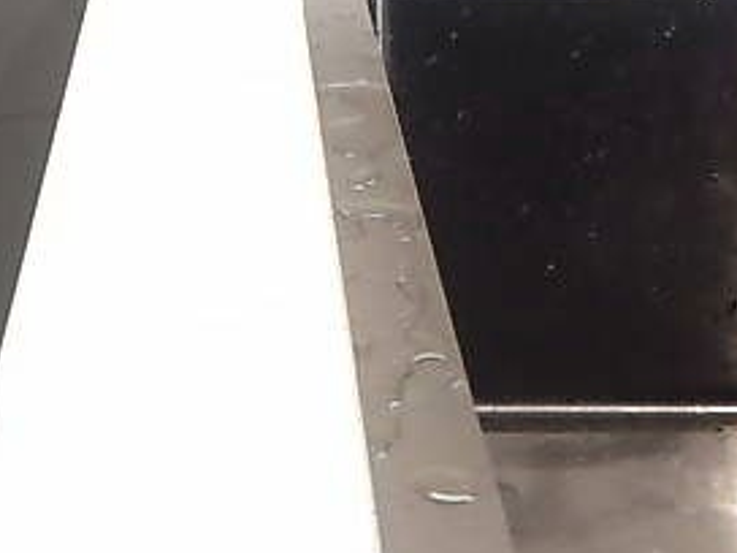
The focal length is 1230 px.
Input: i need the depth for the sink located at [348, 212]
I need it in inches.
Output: About 13.3 inches from the camera.
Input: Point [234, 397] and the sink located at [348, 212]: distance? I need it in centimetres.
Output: Estimated: 8.6 centimetres.
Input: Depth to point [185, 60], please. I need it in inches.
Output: About 16.3 inches from the camera.
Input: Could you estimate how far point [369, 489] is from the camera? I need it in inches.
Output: Roughly 9.7 inches.
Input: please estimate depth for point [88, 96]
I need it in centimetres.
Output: Somewhere near 39.0 centimetres.
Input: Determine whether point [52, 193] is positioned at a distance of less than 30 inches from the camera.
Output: yes
